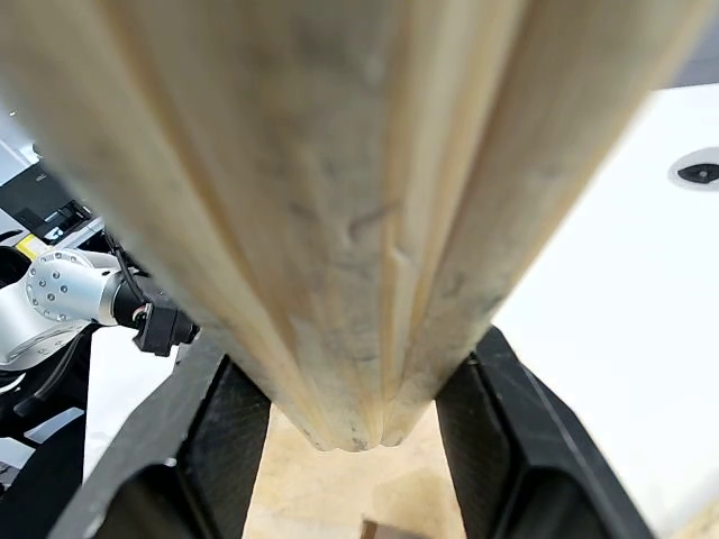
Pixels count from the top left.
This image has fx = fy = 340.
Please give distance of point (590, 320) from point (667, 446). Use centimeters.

8.3 cm

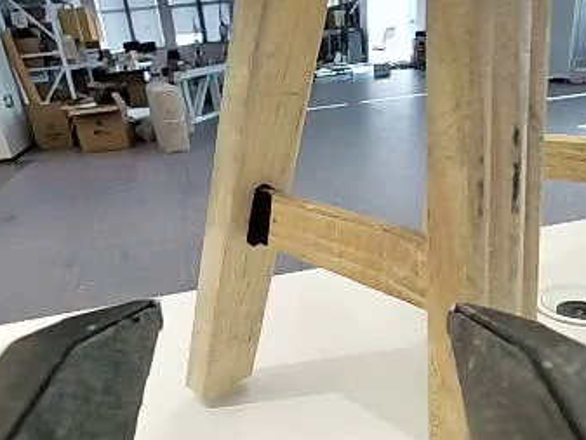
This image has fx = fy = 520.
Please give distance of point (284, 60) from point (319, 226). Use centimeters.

7.2 cm

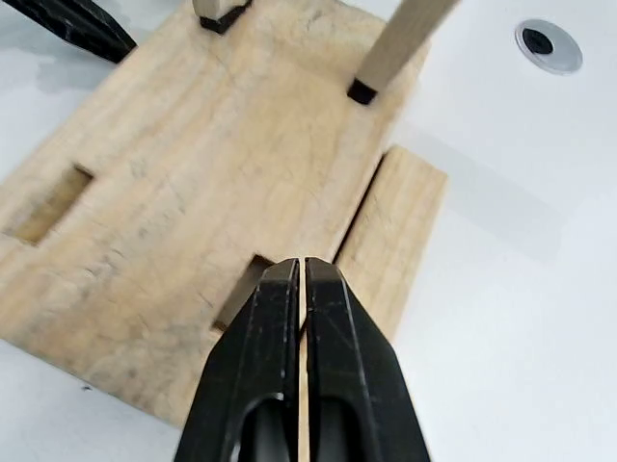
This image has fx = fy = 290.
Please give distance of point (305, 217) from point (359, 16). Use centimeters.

13.3 cm

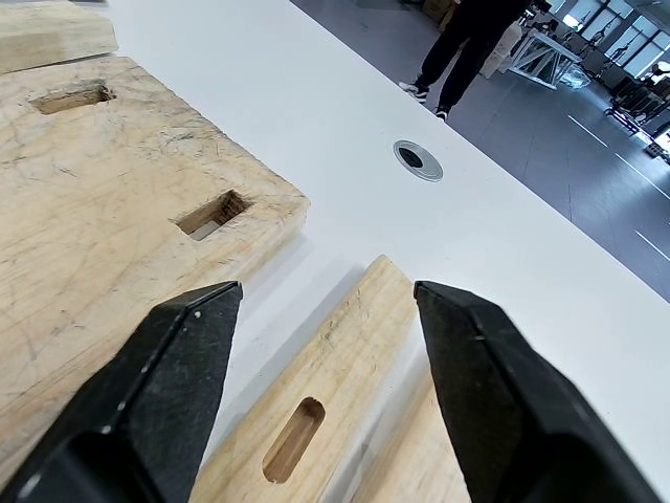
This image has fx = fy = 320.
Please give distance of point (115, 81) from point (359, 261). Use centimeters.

16.8 cm

